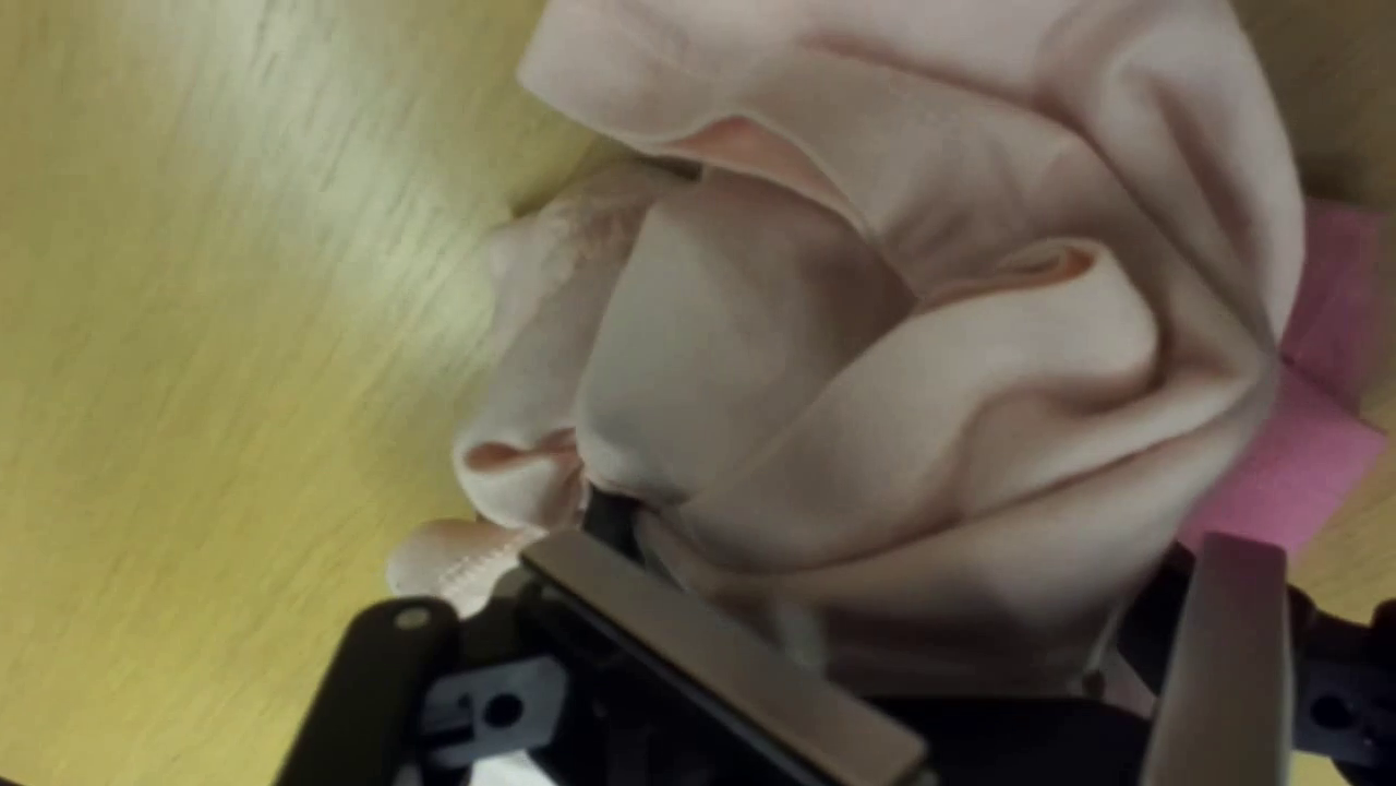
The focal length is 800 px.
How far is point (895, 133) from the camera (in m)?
0.119
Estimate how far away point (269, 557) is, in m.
0.226
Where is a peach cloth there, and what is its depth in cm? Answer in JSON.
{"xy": [894, 347], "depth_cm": 11.3}
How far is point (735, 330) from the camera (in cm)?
12.5
